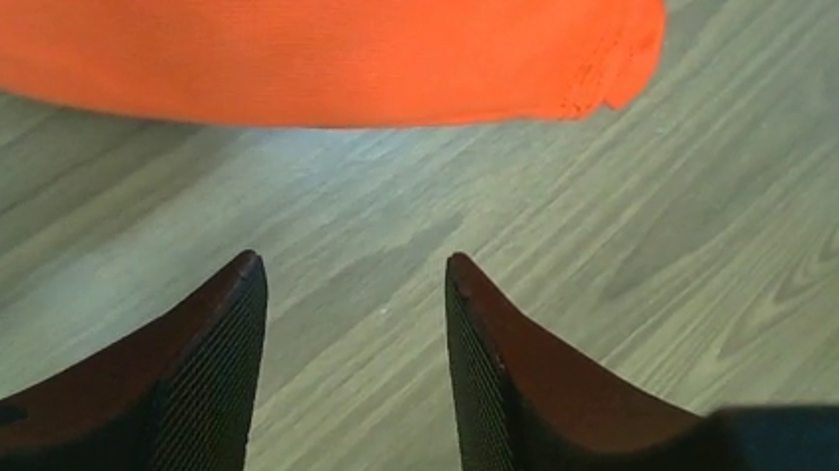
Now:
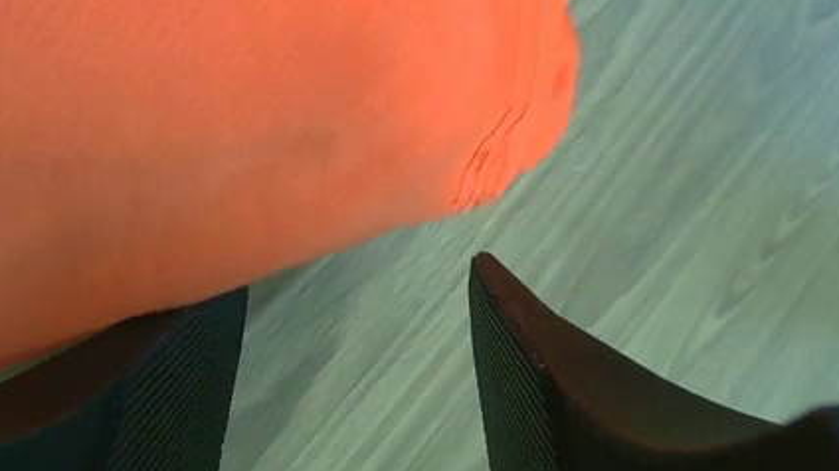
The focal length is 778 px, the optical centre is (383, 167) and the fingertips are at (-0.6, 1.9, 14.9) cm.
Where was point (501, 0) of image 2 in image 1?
out of view
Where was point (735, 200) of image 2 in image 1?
[796, 197]
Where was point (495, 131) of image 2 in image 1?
[596, 50]
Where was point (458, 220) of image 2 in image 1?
[562, 135]
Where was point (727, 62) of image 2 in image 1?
[794, 71]
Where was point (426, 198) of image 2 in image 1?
[542, 96]
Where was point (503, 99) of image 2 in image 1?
[603, 23]
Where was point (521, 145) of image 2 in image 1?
[614, 69]
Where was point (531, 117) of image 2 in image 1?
[623, 47]
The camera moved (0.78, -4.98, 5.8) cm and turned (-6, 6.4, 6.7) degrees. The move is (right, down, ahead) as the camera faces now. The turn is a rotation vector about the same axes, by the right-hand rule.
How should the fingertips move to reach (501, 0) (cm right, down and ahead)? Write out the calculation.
Same point in image 1: out of view, so can't triangulate
Depth by eye ≈ 12.9 cm
Right of the camera = (x − centre x) × depth / focal length = (501 − 383) × 12.9 / 778 = 2.0 cm
Down from the camera = (y − centre y) × depth / focal length = (0 − 167) × 12.9 / 778 = -2.8 cm
From the fingertips = (right, down, depth) − fingertips = (2.0, -2.8, 12.9) − (-0.6, 1.9, 14.9) = (2.6, -4.7, -2.0) cm
If I closed now, would that point be between the fingertips? no
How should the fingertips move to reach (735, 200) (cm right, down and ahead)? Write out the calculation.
Same point in image 1: (796, 197)
Lens distortion: small
Corrected for the turn = (796, 197) rotated by (6, -6.4, -6.7) degrees = (688, 75)
Disparity in y = 75 − 200 = -125 px
Pixels from centre = 75 − 167 = -92 px
Depth = (focal length × move down − pixels from centre × move ahead) / disparity = (778 × (-4.98) − (-92) × 5.8) / (-125) = (-3874.44 − (-533.6)) / (-125) = -3340.84 / (-125) = 26.7 cm
Right of the camera = (x − centre x) × depth / focal length = (735 − 383) × 26.7 / 778 = 12.1 cm
Down from the camera = (y − centre y) × depth / focal length = (200 − 167) × 26.7 / 778 = 1.1 cm
From the fingertips = (right, down, depth) − fingertips = (12.1, 1.1, 26.7) − (-0.6, 1.9, 14.9) = (12.7, -0.8, 11.8) cm
If I closed now, would that point be between the fingertips? no
